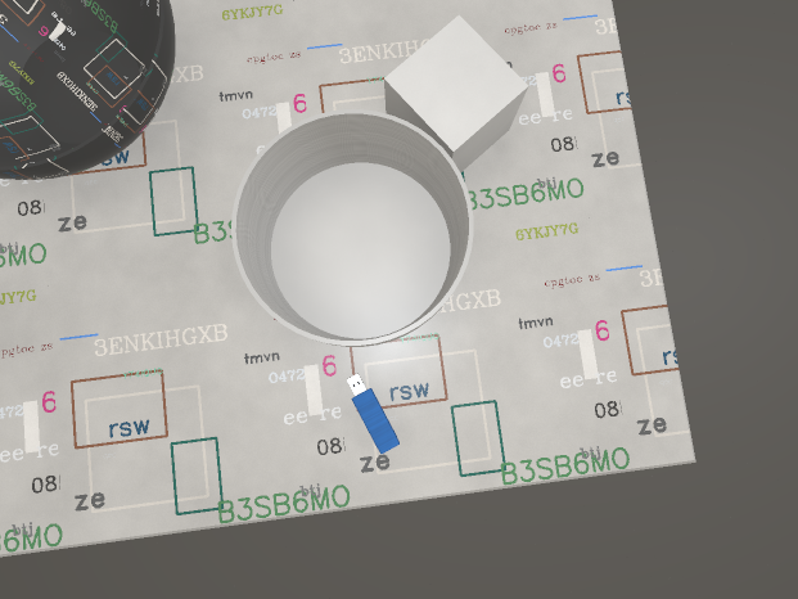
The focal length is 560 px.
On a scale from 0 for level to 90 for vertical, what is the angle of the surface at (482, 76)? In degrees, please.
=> 0°.
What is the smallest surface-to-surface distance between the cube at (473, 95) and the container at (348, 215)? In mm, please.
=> 4 mm.
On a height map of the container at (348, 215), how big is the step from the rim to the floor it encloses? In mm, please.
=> 61 mm.
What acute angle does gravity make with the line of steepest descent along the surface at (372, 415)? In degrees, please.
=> 90°.
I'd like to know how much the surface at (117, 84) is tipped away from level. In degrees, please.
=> 0°.
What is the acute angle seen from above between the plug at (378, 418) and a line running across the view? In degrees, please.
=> 62°.
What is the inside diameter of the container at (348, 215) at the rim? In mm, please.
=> 129 mm.
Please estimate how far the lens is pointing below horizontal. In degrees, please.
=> 82°.
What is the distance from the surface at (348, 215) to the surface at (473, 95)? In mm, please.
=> 110 mm.
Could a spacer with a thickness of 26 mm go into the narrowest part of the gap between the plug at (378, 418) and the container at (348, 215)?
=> No.
